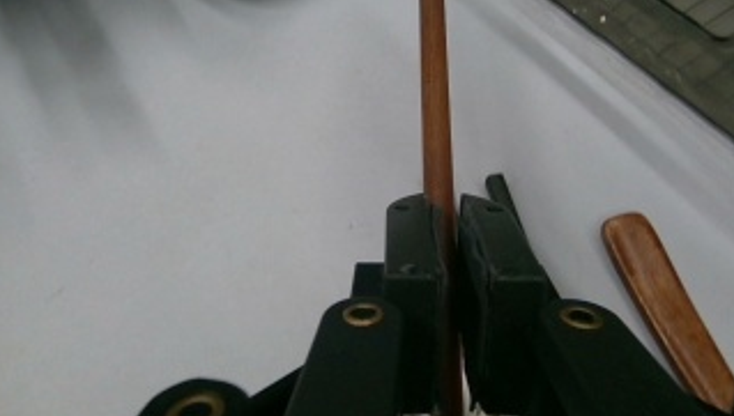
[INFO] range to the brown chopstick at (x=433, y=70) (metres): 0.101
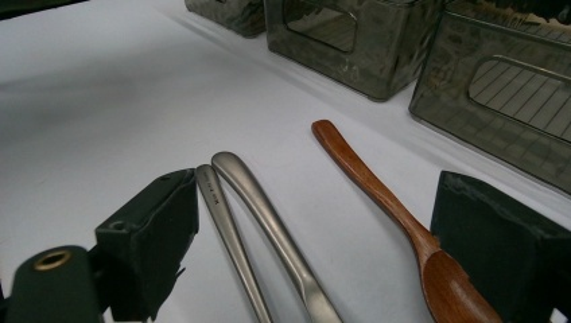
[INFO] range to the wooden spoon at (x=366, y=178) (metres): 0.178
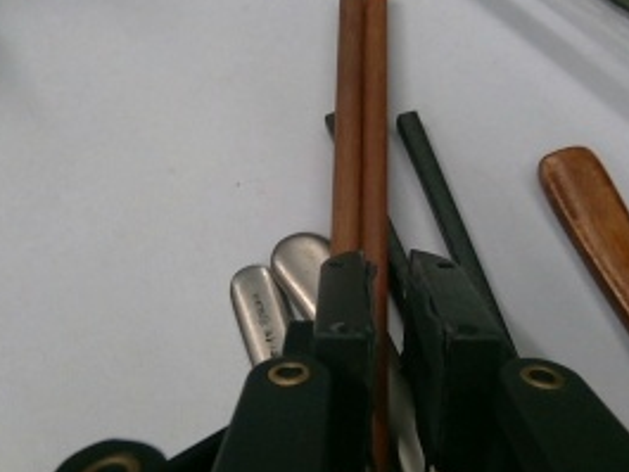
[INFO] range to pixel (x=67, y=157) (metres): 0.168
